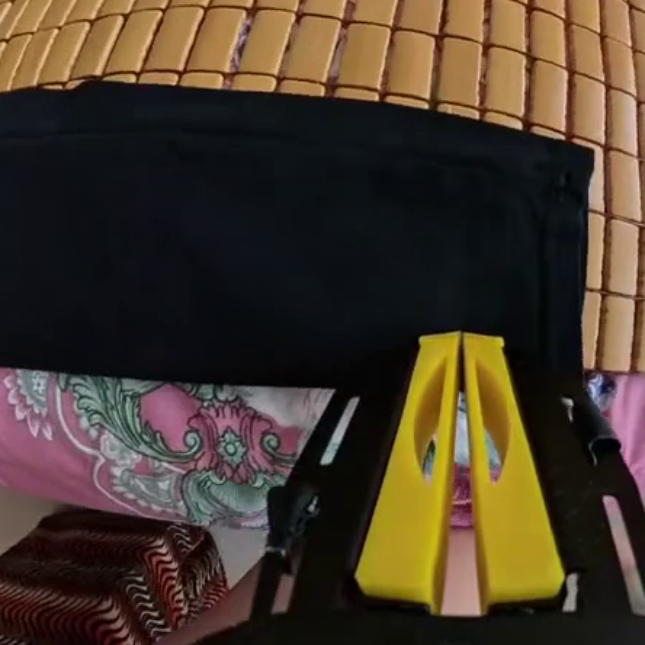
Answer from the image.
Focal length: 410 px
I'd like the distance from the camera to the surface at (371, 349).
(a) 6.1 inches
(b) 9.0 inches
a
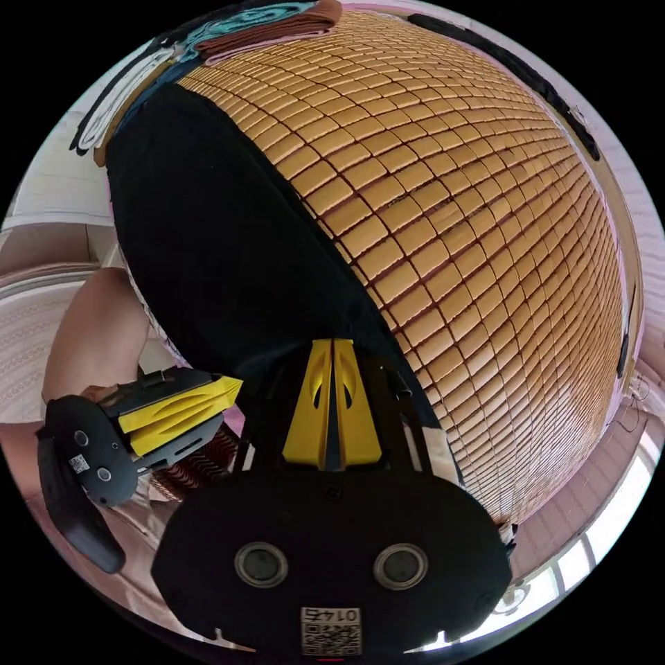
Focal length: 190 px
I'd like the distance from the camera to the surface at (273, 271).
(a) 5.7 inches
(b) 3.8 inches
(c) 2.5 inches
a
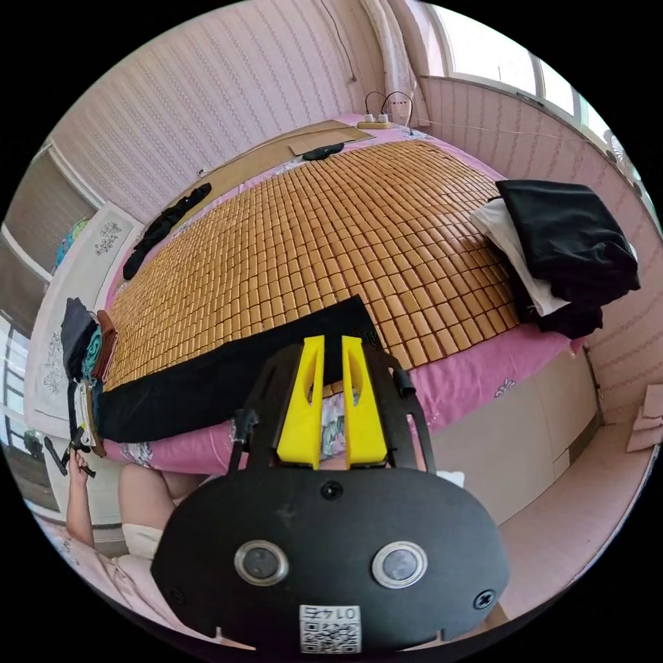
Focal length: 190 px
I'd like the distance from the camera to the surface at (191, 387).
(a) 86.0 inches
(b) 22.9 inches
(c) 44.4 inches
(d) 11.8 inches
d
